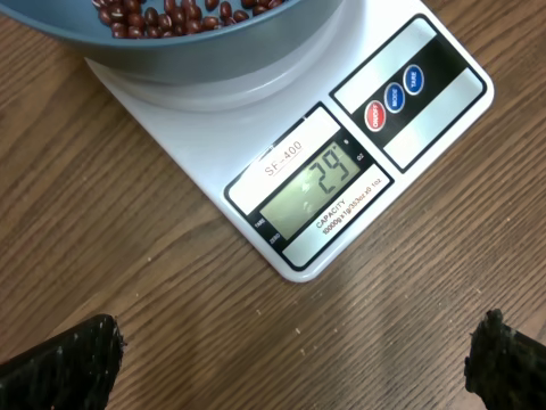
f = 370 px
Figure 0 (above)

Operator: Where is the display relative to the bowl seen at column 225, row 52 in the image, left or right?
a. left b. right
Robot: b
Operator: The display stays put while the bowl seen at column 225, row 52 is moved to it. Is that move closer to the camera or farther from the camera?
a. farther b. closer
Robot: a
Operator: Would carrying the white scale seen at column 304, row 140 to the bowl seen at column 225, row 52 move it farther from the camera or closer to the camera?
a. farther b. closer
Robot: b
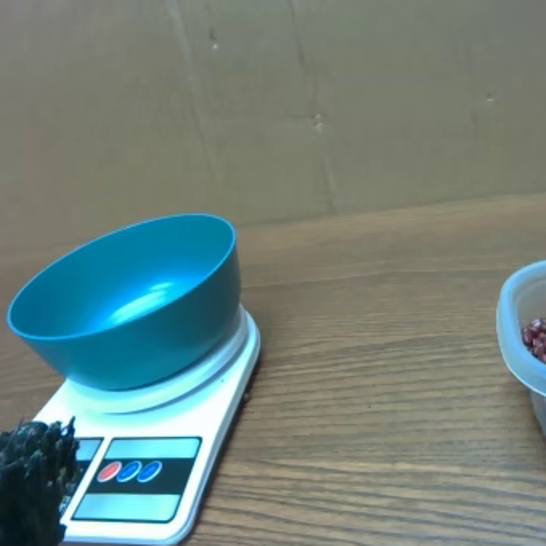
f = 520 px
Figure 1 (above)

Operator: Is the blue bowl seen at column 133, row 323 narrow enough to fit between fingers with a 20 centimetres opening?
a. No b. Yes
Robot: b
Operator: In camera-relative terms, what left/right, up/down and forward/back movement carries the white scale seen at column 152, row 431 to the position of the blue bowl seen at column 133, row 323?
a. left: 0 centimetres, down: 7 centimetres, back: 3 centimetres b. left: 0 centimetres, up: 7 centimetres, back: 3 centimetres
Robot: b
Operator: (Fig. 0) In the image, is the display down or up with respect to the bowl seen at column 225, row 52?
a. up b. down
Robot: b
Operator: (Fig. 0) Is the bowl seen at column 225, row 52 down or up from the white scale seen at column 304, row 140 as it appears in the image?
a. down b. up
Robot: b
